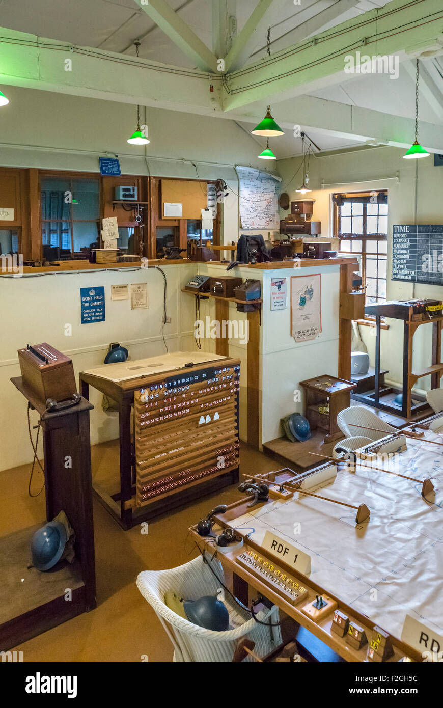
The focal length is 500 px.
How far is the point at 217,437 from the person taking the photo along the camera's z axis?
4.32 m

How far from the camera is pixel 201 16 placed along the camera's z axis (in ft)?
17.7

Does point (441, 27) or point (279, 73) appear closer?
point (441, 27)

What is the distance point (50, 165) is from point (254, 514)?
18.1 feet

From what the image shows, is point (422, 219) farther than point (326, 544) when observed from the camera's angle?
Yes

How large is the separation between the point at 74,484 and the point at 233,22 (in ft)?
13.4

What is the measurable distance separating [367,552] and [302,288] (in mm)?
3344

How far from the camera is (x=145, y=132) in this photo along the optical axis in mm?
7172

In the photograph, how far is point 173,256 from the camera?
5.83 meters

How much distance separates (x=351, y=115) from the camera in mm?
5449

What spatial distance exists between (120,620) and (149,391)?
153 centimetres

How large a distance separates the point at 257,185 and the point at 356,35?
17.3 feet

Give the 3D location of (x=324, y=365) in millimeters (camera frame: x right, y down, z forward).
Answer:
(1144, 128, 5590)

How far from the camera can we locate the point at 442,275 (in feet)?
21.3

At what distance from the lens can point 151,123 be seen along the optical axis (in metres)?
7.25

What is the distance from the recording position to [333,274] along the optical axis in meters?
5.43

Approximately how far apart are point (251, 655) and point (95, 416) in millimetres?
3577

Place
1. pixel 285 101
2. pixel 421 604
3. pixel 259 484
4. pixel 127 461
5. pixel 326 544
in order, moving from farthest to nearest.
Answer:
1. pixel 285 101
2. pixel 127 461
3. pixel 259 484
4. pixel 326 544
5. pixel 421 604

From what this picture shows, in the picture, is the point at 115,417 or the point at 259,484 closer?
the point at 259,484

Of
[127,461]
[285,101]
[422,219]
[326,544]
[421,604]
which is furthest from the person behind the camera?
[422,219]

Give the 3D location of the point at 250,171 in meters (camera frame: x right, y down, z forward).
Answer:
(0.49, -3.07, 8.44)

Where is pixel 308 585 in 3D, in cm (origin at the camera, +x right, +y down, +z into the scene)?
(35, 94, 203)

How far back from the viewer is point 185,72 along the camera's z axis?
427cm
